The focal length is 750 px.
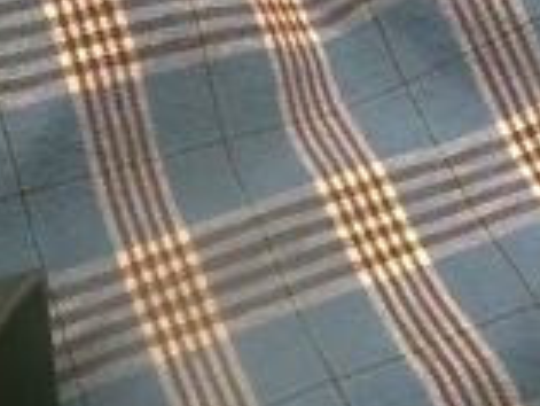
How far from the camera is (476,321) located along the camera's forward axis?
0.103 meters

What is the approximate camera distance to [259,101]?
0.115 m

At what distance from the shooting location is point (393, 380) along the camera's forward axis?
9.8 centimetres

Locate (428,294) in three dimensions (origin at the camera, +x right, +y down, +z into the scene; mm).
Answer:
(23, 13, 107)

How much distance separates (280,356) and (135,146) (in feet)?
0.118

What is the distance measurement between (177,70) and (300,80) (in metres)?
0.020

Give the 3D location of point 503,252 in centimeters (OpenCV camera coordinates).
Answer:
(3.4, 0.7, 11.0)

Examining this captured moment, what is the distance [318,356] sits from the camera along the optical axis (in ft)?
0.332

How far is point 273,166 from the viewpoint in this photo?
114 mm

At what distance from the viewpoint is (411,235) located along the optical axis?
0.111 meters

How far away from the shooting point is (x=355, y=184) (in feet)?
0.376

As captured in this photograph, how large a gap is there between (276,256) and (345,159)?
0.019 m

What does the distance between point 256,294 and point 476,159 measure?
0.040 meters

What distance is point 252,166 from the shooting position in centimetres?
11.3

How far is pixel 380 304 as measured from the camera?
0.106 metres

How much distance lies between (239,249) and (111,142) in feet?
0.077

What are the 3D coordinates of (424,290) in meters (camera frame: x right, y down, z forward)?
(0.022, 0.013, 0.107)
